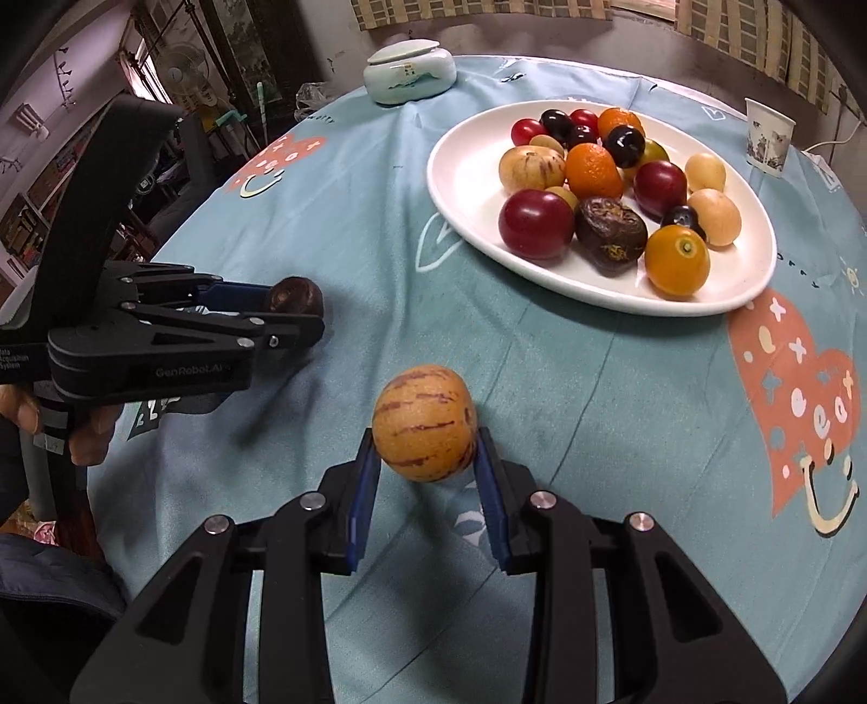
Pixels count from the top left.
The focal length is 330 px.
[request] If this picture were rotated 90 degrees clockwise, which of the tan striped melon-like fruit @ x=426, y=424 or the small tan round fruit @ x=525, y=167 would be further left? Format: JSON
[reply] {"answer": "the tan striped melon-like fruit"}
[request] If a crop box centered on the dark purple fruit @ x=624, y=143 were slid until it was centered on the tan striped melon-like fruit @ x=426, y=424, would it slide right or left? Format: JSON
[reply] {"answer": "left"}
[request] Using top-left origin pixel coordinates, which of the small tan round fruit @ x=525, y=167 or the tan striped melon-like fruit @ x=426, y=424 has the maximum vertical coordinate? Format: JSON
[reply] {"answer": "the tan striped melon-like fruit"}
[request] To avoid crossing, the arm entering from the image's right edge should take which object, the dark purple fruit @ x=624, y=143 or the tan striped melon-like fruit @ x=426, y=424? Format: JSON
[reply] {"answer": "the dark purple fruit"}
